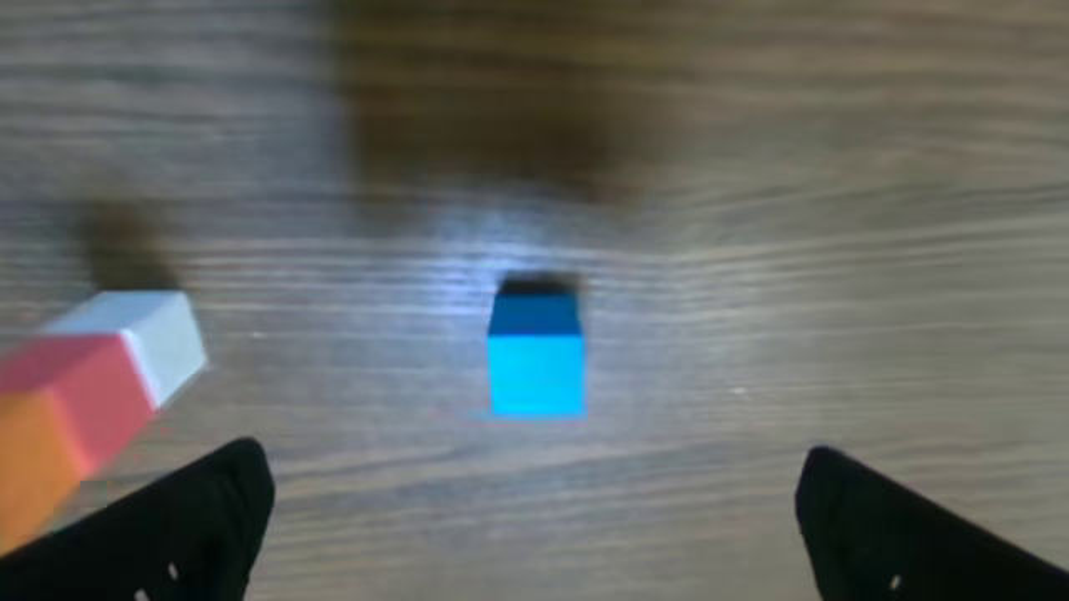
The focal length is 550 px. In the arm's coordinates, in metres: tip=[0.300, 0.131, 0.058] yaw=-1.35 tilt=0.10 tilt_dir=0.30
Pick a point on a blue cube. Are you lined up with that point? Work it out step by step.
Blue cube: pixel (537, 364)
Going straight down, the gripper lands at: (537, 347)
Error right in the image ~ 0.000 m
Error up in the image ~ -0.005 m
Image right, in the arm's axes = (cos(yaw), sin(yaw)) = (cos(-1.35), sin(-1.35)) = (0.219, -0.976)
Image up, in the arm's axes = (-sin(yaw), cos(yaw)) = (0.976, 0.219)
Move = error right * image right + error up * image up = 0.000 * (0.219, -0.976) + (-0.005) * (0.976, 0.219) = (-0.005, -0.001) m
Target = tip + move = (0.300, 0.131) + (-0.005, -0.001) = (0.295, 0.130) m
Distance to move = sqrt((-0.005)**2 + (-0.001)**2) = 0.005 m
Lined up (within 0.02 m)? 0.005 < 0.02, so yes
